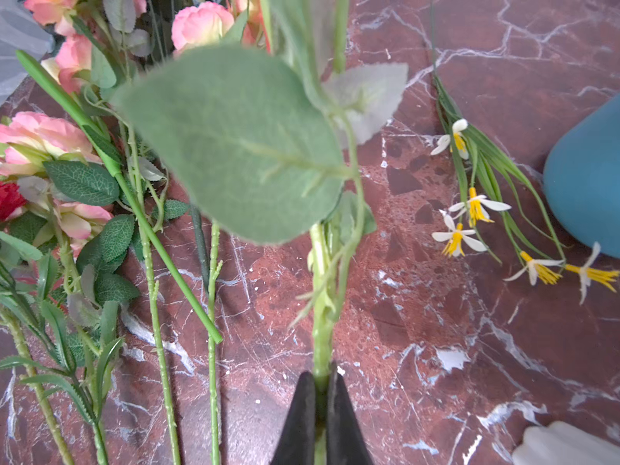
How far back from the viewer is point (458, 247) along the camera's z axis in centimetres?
19.0

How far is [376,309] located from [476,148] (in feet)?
0.442

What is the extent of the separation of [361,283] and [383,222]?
1.98 inches

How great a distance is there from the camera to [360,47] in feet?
0.867

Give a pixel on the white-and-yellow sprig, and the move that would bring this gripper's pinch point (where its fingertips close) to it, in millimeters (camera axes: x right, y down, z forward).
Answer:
[474,209], offset (107, -66, 77)

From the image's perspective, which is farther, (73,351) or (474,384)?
(73,351)

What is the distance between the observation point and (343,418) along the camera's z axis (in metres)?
0.071

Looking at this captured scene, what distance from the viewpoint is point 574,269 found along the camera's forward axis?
169mm

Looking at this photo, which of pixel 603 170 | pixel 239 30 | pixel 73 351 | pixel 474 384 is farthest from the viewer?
pixel 239 30

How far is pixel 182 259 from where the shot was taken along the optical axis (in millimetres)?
234

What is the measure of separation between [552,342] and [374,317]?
0.120 m

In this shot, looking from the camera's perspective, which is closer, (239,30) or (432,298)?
(432,298)

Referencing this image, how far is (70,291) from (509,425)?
0.324 m

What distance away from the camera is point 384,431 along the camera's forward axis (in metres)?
0.175

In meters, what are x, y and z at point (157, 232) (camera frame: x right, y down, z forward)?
(-0.140, 0.000, 0.246)

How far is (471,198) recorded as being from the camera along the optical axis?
173 millimetres

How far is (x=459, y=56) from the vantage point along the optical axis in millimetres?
242

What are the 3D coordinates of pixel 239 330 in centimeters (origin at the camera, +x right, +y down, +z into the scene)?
(-5.6, 7.3, 21.0)
